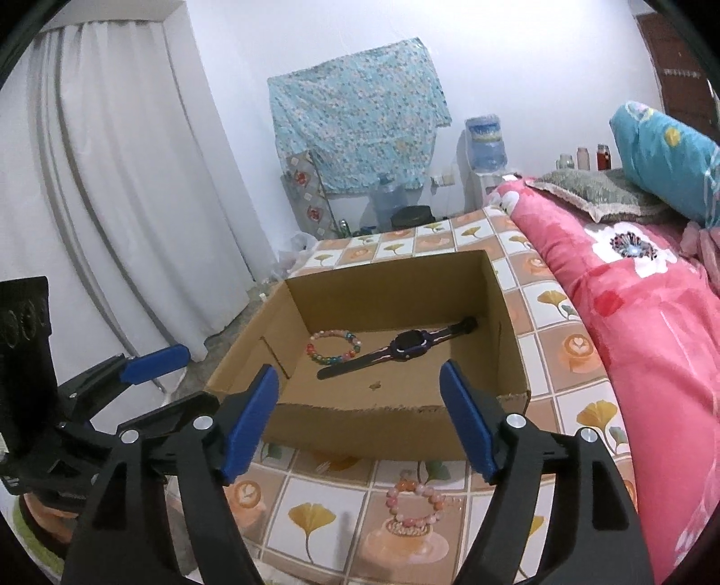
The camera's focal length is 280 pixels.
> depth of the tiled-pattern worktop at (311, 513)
21.6 centimetres
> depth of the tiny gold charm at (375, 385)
33.9 centimetres
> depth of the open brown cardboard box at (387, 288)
38.5 centimetres
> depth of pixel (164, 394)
117.3 centimetres
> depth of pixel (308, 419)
22.0 centimetres
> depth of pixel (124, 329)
100.4 centimetres
